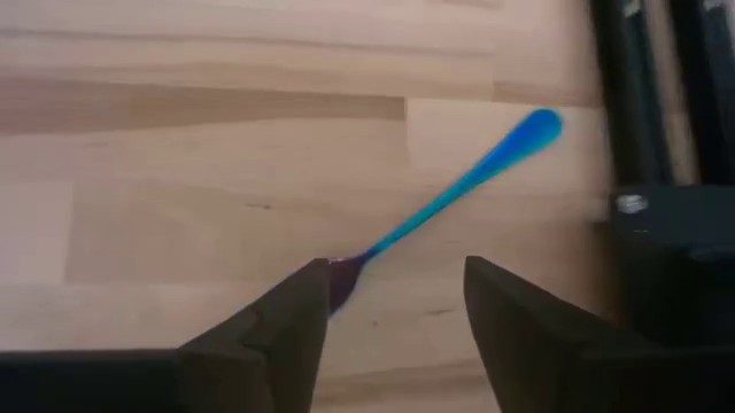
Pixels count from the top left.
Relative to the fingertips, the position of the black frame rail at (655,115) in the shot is higher.
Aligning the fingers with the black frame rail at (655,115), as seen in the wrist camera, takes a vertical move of 3.1 cm up.
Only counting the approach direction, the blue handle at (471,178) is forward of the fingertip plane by 10.9 cm.
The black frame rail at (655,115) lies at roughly 22.2 cm from the camera.
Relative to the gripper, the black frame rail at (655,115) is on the right.
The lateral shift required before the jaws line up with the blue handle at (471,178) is 5.0 cm right.
